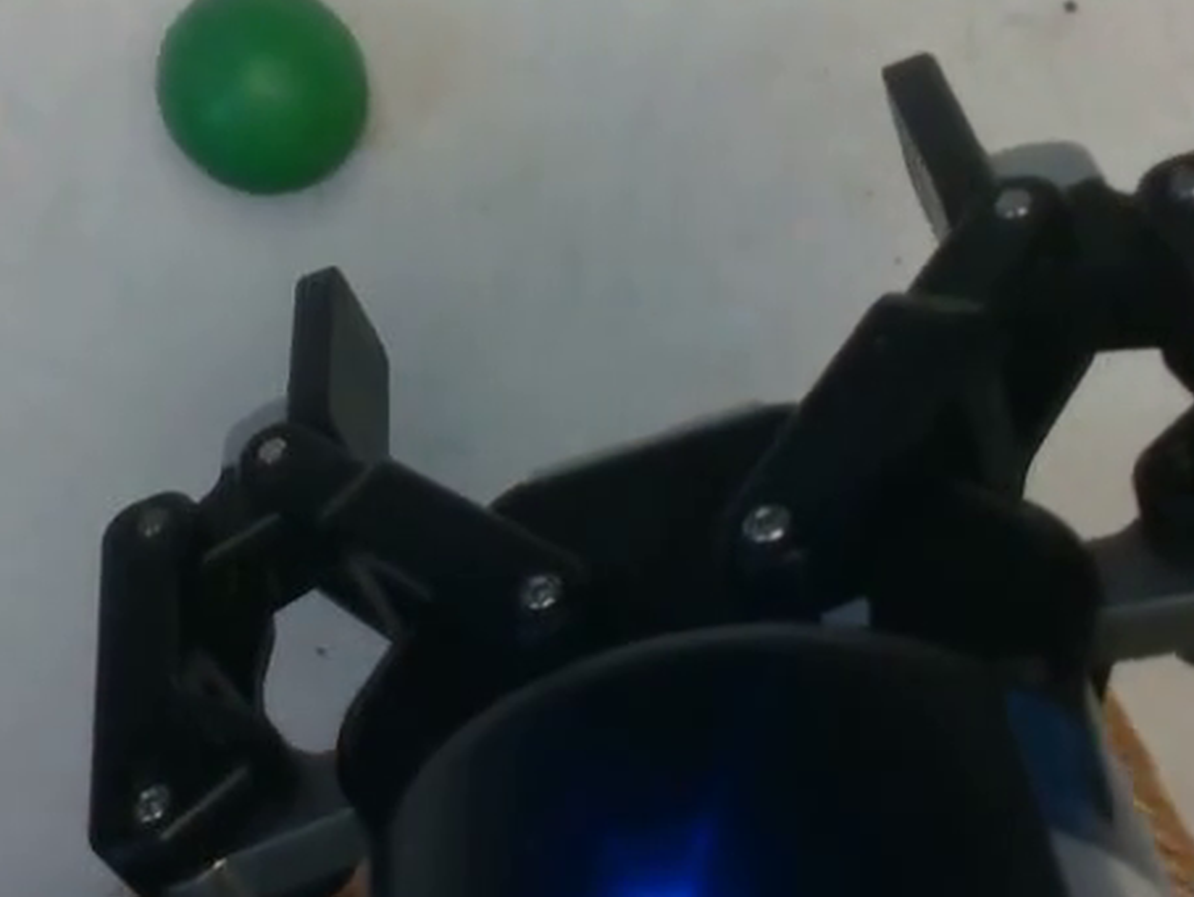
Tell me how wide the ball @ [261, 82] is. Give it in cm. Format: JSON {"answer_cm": 4.3}
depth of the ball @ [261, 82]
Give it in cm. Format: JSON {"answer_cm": 31.4}
